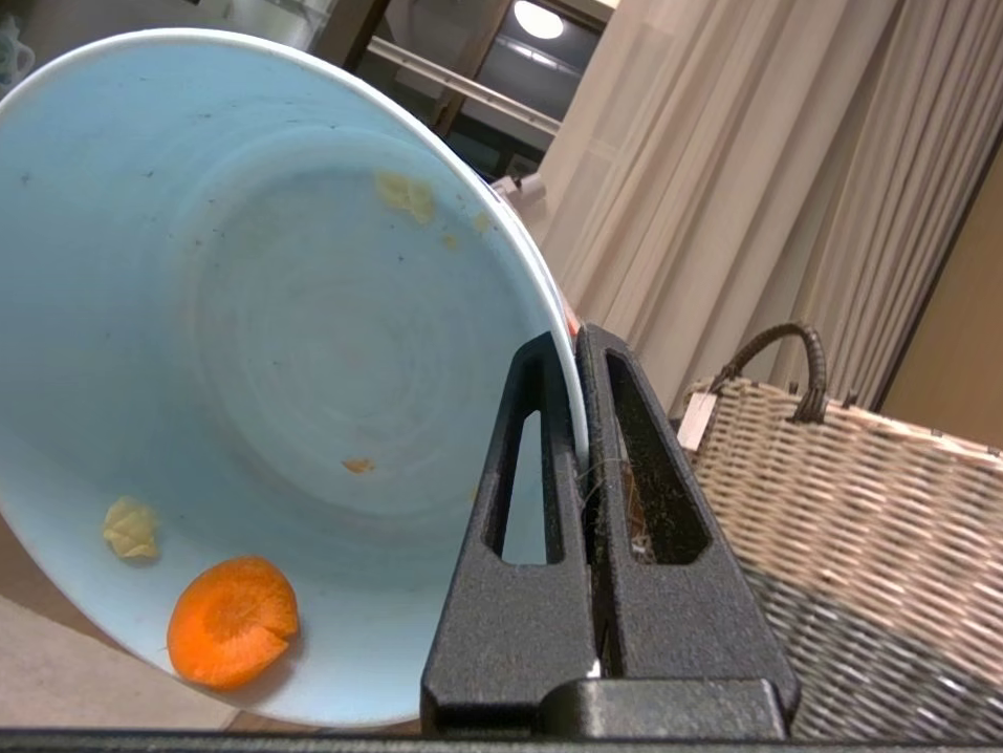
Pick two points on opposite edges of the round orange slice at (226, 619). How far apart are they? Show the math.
Actual span ≈ 2.8 cm
Opposite edges: (194, 581), (268, 669)
Apparent span = sqrt((268 - 194)^2 + (669 - 581)^2) = 115 px
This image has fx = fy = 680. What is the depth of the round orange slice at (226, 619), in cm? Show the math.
Depth = focal length * actual span / apparent span = 680 * 2.8 / 115 = 16.6 cm
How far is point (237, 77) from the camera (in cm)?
12.9
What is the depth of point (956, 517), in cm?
45.2
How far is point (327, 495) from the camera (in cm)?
19.4
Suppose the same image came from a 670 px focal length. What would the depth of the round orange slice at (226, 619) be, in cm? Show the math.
Depth = focal length * actual span / apparent span = 670 * 2.8 / 115 = 16.3 cm
